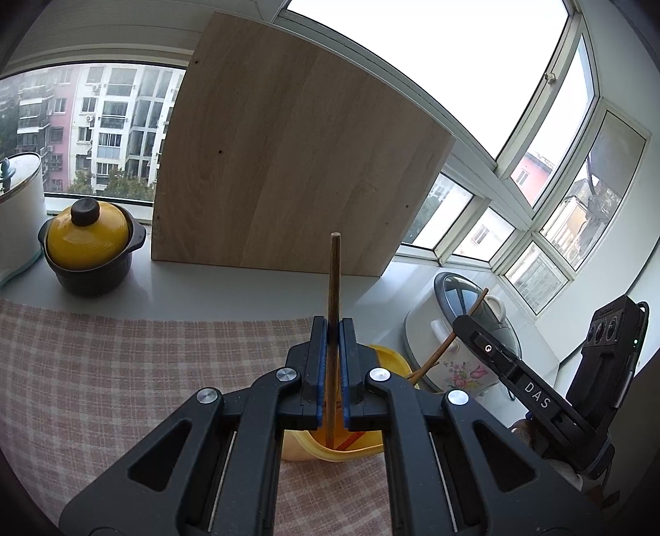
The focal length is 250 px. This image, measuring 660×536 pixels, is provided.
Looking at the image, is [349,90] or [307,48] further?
[349,90]

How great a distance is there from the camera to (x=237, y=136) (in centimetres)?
32.5

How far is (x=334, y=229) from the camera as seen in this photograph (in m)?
0.516

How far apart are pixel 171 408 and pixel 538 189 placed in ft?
5.493

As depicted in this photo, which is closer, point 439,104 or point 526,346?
point 439,104

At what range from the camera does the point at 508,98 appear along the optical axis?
58.0 centimetres

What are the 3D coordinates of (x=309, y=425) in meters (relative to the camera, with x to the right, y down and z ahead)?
(-0.006, 0.048, 0.062)

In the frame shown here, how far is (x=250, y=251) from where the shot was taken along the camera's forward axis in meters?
0.459

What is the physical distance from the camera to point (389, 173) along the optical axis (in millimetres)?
489

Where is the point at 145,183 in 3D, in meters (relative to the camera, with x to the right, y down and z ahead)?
(-0.380, -0.158, 0.403)

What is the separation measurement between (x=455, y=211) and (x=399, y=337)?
0.599 meters

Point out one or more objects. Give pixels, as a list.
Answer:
- chopstick (333, 280)

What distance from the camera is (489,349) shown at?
153 mm

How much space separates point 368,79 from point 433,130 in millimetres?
199

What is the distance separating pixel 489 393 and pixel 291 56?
33.21 inches

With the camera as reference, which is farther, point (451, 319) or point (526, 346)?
point (526, 346)

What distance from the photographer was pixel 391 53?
404 mm

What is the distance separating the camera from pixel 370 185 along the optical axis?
486mm
